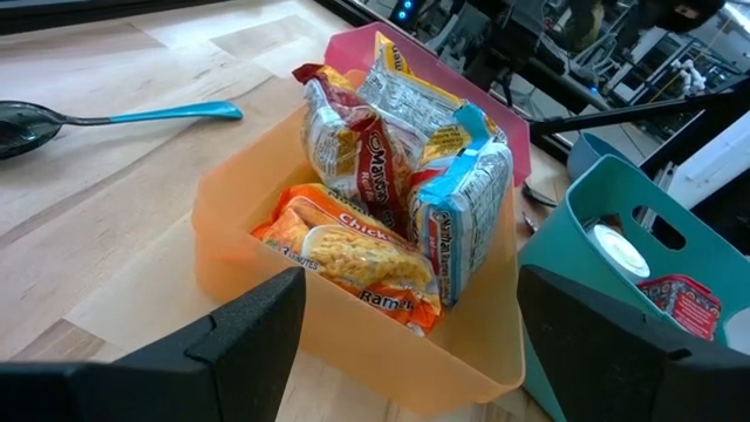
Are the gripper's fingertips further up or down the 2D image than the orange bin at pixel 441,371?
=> up
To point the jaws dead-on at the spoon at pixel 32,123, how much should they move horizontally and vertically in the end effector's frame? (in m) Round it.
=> left by 0.21 meters, up by 0.03 meters
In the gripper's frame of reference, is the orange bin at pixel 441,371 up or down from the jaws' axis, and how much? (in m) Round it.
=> down by 0.08 meters
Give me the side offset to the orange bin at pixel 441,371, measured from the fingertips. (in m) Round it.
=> right by 0.02 meters
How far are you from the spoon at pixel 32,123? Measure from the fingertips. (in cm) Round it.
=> 25 centimeters
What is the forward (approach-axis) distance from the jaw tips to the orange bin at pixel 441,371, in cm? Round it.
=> 5 centimeters
